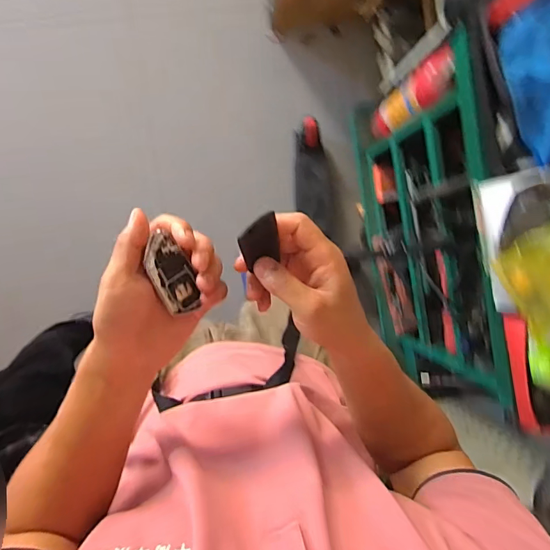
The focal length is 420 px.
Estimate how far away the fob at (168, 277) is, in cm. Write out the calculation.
Endpoints: (153, 230), (197, 308)
True size: about 7.5 cm
Size in the image = sqrt((197 - 153)^2 + (308 - 230)^2) = 90 px
Depth = focal length * true size / size in the image = 420 * 7.5 / 90 = 35.0 cm
